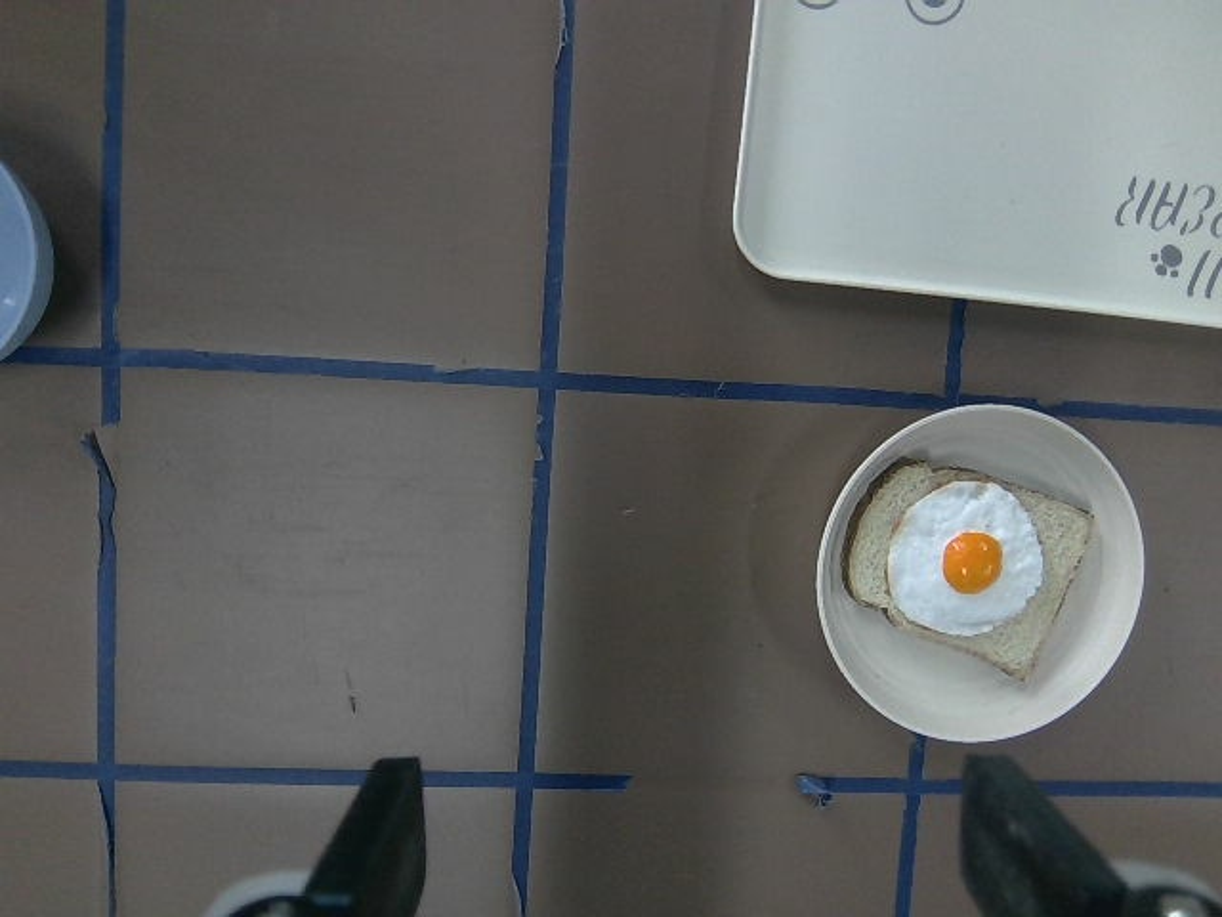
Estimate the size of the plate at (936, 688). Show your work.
Actual span ≈ 20.0 cm
Edges: (979, 405), (979, 740)
Span in the image = 740 - 405 = 335 px
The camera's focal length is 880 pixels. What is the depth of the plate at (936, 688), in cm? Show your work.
Depth = focal length · actual span / span in the image = 880 · 20.0 / 335 = 52.5 cm
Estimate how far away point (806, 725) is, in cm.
54.2
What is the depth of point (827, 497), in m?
0.53
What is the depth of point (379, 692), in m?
0.52
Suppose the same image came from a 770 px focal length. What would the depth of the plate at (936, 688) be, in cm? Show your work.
Depth = focal length · actual span / span in the image = 770 · 20.0 / 335 = 46.0 cm
